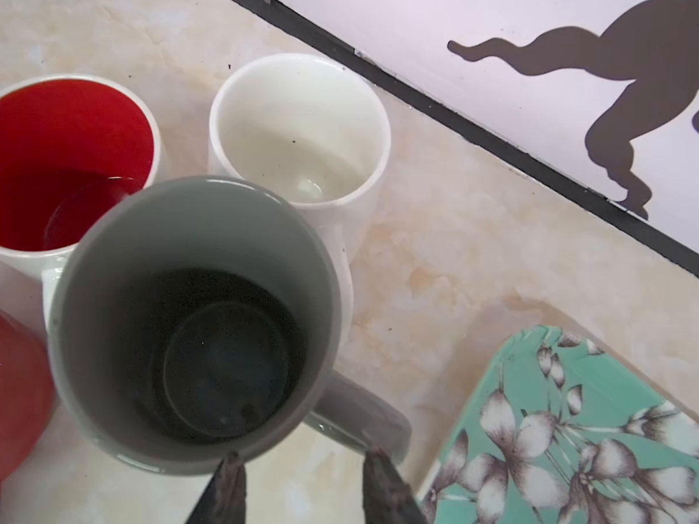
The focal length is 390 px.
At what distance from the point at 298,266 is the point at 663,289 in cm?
28.2

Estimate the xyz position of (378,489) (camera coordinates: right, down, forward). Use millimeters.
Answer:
(6, 45, 85)

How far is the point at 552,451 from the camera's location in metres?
0.229

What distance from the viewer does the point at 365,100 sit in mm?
178

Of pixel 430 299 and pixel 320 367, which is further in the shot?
pixel 430 299

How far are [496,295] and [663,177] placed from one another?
6.52 inches

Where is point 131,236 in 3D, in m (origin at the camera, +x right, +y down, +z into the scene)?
(-0.068, -0.007, 0.113)

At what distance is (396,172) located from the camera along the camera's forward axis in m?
0.281

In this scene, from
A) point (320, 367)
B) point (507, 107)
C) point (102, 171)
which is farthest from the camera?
point (507, 107)

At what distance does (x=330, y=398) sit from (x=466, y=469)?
0.135 meters

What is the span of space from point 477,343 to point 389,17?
242 millimetres

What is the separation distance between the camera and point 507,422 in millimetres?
229

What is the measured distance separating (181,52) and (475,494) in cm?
33.0

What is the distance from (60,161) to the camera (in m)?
0.185

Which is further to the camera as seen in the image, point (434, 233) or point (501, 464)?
point (434, 233)

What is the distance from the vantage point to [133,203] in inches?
4.20

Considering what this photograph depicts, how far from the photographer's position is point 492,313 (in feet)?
0.840

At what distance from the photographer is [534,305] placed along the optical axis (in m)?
0.265

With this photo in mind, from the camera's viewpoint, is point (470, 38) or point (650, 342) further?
point (470, 38)

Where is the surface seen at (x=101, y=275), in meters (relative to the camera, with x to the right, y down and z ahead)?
(-0.075, 0.004, 0.109)

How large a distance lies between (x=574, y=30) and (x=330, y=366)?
0.932 feet

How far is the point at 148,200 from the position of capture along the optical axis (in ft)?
0.357

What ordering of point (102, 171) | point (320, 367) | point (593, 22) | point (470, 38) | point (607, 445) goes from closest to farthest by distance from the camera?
point (320, 367), point (102, 171), point (607, 445), point (593, 22), point (470, 38)
